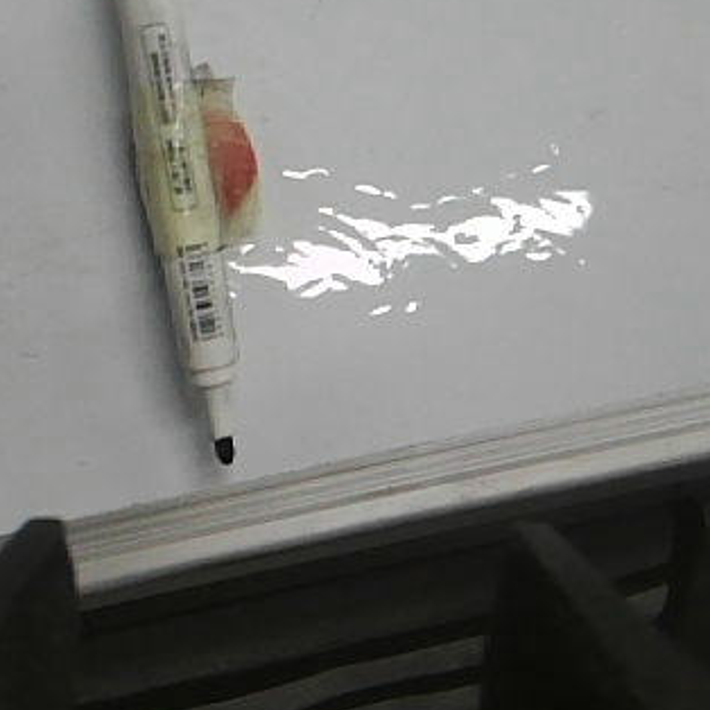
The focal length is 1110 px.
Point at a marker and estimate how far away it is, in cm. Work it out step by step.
Position in the image: (175, 175)
Opposite edges: (142, 187), (211, 175)
Size in pixels = √((211 - 142)² + (187 - 175)²) = 70 px
Real size ≈ 1.7 cm
Distance from the camera = focal length · real size / size in pixels = 1110 · 1.7 / 70 = 27.0 cm
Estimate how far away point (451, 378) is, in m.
0.297
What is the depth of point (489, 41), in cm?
29.0
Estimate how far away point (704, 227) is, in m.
0.301
